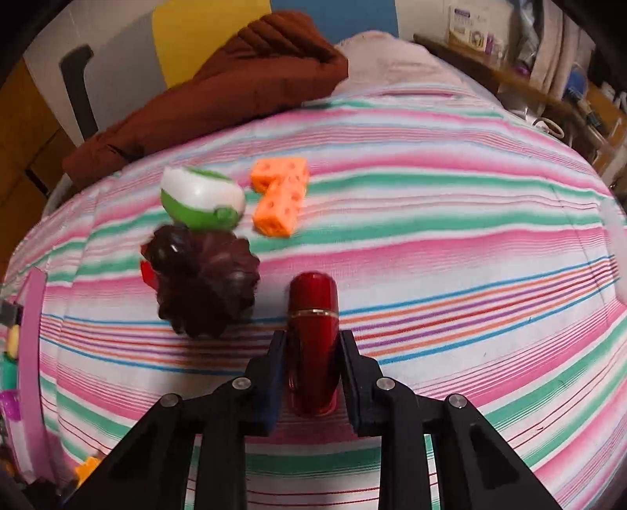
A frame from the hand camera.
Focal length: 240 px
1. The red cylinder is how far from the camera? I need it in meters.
0.104 metres
